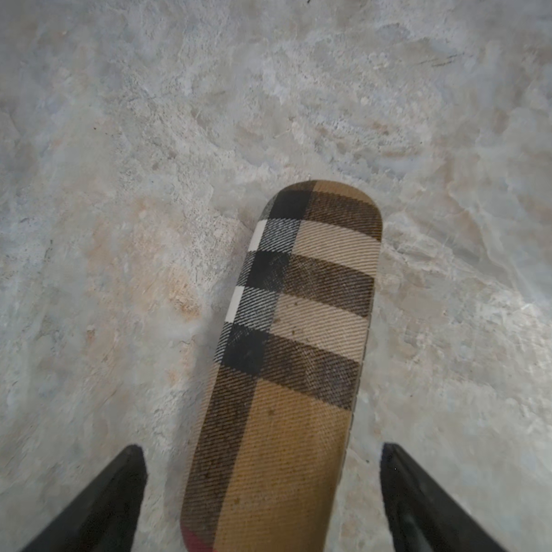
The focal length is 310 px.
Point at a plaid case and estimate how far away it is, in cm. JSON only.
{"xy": [272, 441], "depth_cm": 11.4}
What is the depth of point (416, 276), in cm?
15.5
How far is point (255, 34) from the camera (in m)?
0.228
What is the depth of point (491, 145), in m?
0.168
